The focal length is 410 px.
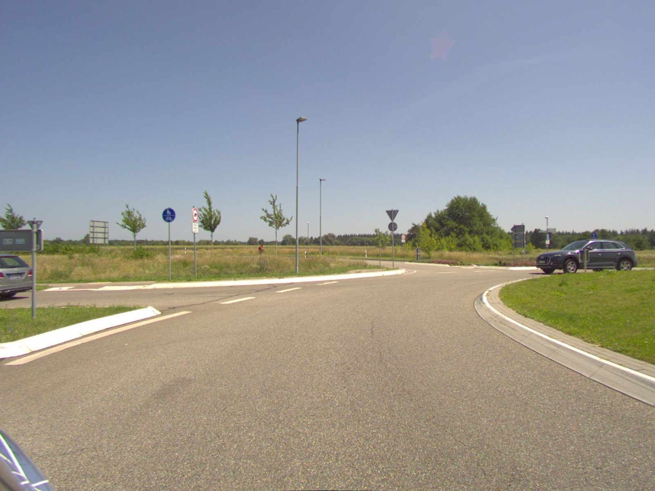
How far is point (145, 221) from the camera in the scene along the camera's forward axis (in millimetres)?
52007

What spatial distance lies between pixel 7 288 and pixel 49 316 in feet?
18.3

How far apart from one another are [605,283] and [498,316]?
17.3ft

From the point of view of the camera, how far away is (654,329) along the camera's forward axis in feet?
18.3

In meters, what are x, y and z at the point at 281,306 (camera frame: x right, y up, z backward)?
(-1.14, -1.48, -10.21)

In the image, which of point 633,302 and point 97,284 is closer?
point 633,302

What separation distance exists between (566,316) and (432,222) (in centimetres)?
7029

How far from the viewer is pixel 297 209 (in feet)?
73.6

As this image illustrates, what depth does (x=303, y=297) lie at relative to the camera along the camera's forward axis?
11.8 metres

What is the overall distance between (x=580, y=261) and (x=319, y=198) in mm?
25191

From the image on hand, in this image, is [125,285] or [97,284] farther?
[97,284]

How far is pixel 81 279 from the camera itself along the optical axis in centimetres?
2104

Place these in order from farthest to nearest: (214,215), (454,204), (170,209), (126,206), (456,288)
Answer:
(454,204) > (126,206) > (214,215) > (170,209) > (456,288)

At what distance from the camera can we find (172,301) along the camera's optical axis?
11392 mm

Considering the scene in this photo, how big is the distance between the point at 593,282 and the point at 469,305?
459 cm

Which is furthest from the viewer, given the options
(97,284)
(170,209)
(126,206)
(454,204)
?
(454,204)

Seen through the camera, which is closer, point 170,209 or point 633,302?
point 633,302

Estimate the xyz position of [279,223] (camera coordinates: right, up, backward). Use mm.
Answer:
(-4260, 1907, -36248)

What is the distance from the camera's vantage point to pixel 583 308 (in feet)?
24.7

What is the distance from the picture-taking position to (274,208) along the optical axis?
122 ft

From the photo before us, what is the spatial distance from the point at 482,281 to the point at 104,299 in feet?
44.7

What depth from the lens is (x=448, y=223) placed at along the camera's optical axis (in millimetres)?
72889

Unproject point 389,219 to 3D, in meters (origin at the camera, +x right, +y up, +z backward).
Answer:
(4.06, 1.66, -26.45)
